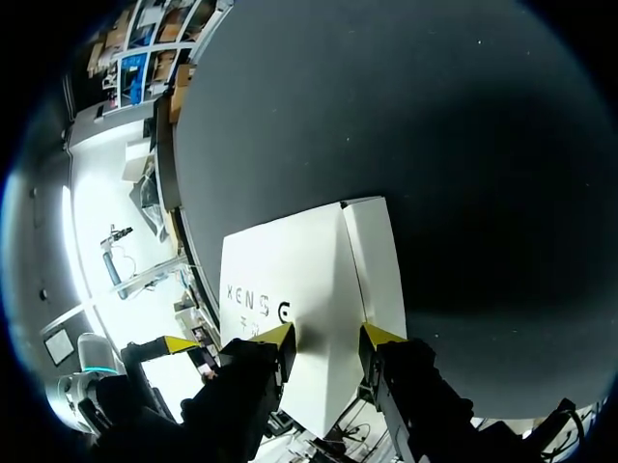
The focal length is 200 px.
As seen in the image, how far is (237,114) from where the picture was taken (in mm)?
208

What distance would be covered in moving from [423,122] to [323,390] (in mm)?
166

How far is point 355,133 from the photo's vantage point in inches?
4.69

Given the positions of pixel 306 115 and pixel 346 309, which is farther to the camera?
pixel 306 115

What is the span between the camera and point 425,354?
65mm

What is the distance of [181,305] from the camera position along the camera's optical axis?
1.418 meters

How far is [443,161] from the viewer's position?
3.51 inches

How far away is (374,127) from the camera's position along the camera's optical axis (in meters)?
0.109

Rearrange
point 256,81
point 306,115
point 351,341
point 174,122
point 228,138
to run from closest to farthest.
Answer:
point 351,341
point 306,115
point 256,81
point 228,138
point 174,122

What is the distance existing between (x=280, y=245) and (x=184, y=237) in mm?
1332

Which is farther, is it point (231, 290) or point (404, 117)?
point (231, 290)

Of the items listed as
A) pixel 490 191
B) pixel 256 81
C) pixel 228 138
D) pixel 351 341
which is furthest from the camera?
pixel 228 138

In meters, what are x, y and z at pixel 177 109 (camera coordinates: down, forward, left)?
(-1.290, 1.195, 1.375)

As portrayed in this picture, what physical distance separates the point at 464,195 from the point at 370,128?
0.231 ft

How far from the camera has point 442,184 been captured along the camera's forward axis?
0.309 feet

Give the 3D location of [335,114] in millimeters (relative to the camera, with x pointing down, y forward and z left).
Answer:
(-95, 123, -9)

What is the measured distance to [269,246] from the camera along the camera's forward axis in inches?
5.71

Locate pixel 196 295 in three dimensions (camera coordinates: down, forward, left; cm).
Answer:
(34.4, 119.6, 89.2)

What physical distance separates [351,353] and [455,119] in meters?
0.143

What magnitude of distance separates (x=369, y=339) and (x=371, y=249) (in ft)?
0.159

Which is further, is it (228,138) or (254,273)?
(228,138)

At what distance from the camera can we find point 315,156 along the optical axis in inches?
5.87

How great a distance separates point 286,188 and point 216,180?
20.3 centimetres
